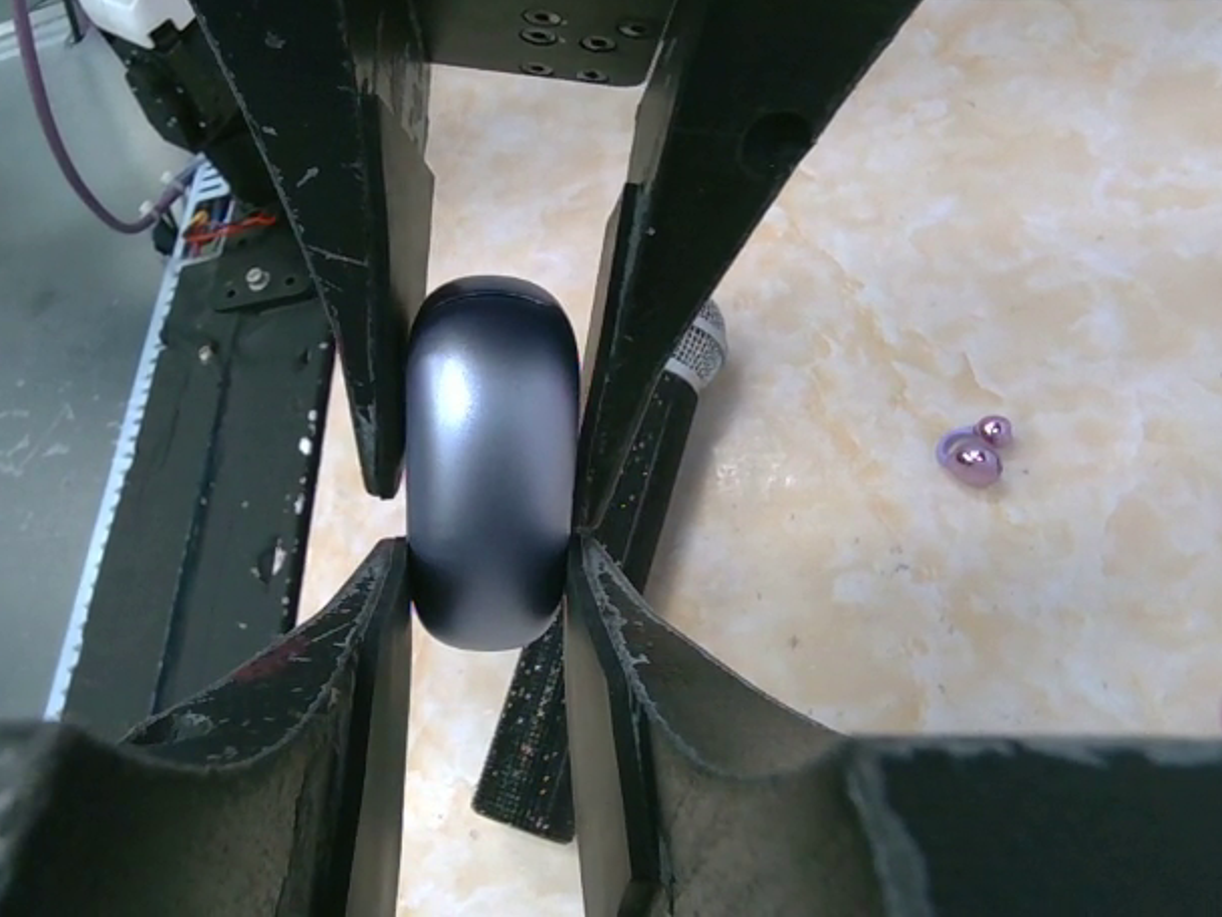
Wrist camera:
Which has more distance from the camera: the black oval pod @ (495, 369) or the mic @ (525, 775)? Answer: the mic
